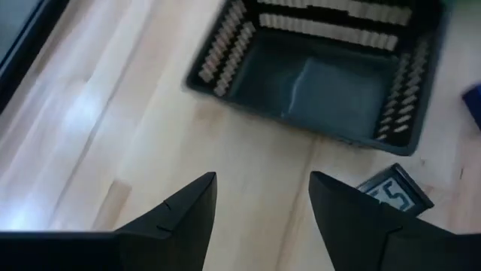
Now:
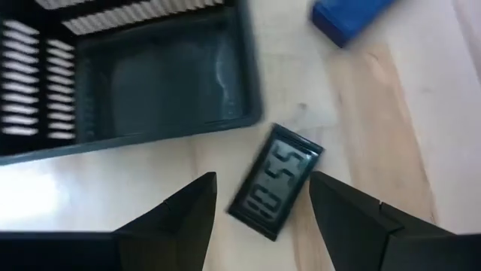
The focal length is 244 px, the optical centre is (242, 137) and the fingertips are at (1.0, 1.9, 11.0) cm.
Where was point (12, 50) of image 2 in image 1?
[230, 17]
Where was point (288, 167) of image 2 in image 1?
[392, 203]
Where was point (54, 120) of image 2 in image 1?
[223, 75]
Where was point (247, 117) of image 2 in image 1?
[400, 148]
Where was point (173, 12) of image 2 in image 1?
[345, 40]
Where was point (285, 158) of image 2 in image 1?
[393, 195]
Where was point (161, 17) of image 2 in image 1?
[332, 39]
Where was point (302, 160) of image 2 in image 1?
[406, 204]
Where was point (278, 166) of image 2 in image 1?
[383, 198]
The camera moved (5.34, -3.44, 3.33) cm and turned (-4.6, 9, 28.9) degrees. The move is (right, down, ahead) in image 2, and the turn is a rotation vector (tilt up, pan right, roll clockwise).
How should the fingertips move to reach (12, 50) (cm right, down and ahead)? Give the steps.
Match in image 1: (230, 17)
Lens distortion: small
Corrected for the turn = (230, 17) rotated by (4.6, -9, -28.9) degrees = (124, 20)
Disparity in x = 124 − 12 = 112 px
Pixels from centre = 124 − 242 = -118 px
Depth = (focal length × move right − pixels from centre × move ahead) / disparity = (244 × 5.34 − (-118) × 3.33) / 112 = (1302.96 − (-392.94)) / 112 = 1695.9 / 112 = 15.1 cm
Right of the camera ≈ -14.4 cm
Down from the camera ≈ -5.5 cm
Offset = (right, down, depth) − fingertips = (-14.4, -5.5, 15.1) − (1.0, 1.9, 11.0) = (-15.4, -7.4, 4.1) cm
Between the fingers? no
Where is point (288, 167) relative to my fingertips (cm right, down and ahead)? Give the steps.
Match in image 1: (392, 203)
Lens distortion: small
Corrected for the turn = (392, 203) rotated by (4.6, -9, -28.9) degrees = (351, 114)
Disparity in x = 351 − 288 = 63 px
Pixels from centre = 351 − 242 = 109 px
Depth = (focal length × move right − pixels from centre × move ahead) / disparity = (244 × 5.34 − 109 × 3.33) / 63 = (1302.96 − 362.97) / 63 = 939.99 / 63 = 14.9 cm
Right of the camera = (x − centre x) × depth / focal length = (288 − 242) × 14.9 / 244 = 2.8 cm
Down from the camera = (y − centre y) × depth / focal length = (167 − 137) × 14.9 / 244 = 1.8 cm
Offset = (right, down, depth) − fingertips = (2.8, 1.8, 14.9) − (1.0, 1.9, 11.0) = (1.8, -0.1, 3.9) cm
Between the fingers? no
